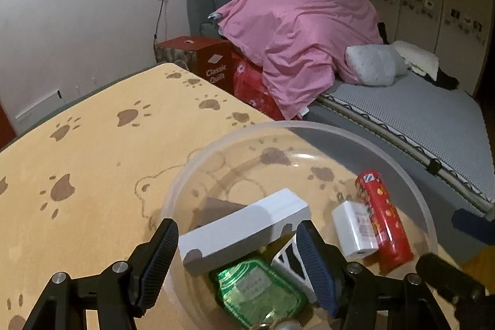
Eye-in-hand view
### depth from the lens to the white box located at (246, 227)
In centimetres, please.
Around 14.2 cm.

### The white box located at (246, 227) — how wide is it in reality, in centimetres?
It's about 3.0 cm across.

